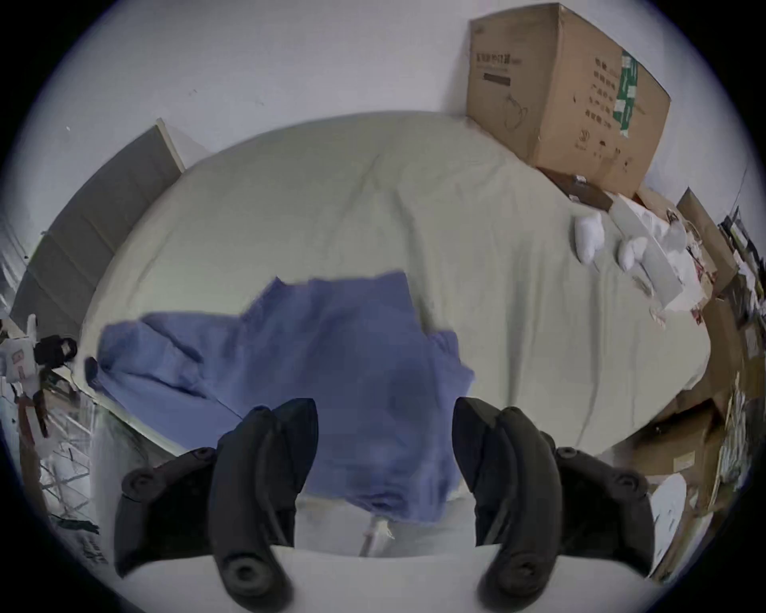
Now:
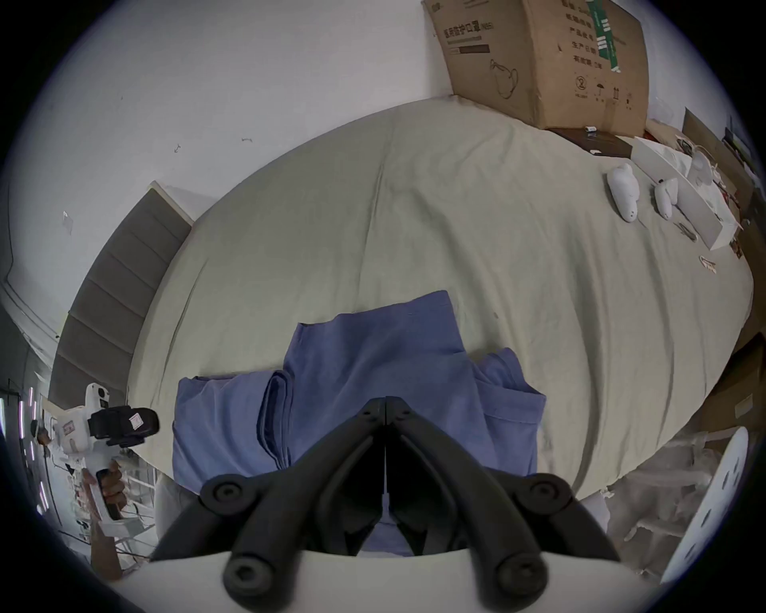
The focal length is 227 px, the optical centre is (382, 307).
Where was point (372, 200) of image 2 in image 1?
[356, 189]
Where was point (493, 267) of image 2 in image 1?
[443, 267]
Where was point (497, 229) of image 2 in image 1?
[456, 238]
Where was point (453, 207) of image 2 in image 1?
[424, 212]
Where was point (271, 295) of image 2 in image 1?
[246, 251]
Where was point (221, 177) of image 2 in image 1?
[223, 133]
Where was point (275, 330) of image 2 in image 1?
[243, 281]
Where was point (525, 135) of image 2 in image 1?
[513, 168]
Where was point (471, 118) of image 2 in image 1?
[470, 140]
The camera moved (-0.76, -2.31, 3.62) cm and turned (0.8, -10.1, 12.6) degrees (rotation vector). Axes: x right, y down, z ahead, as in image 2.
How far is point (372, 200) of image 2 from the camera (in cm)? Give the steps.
Same point in image 1: (356, 189)
Lens distortion: too large to triangulate
Depth ≈ 33.4 cm
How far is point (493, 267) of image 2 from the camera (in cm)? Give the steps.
Same point in image 1: (443, 267)
Lens distortion: too large to triangulate
Depth ≈ 21.0 cm
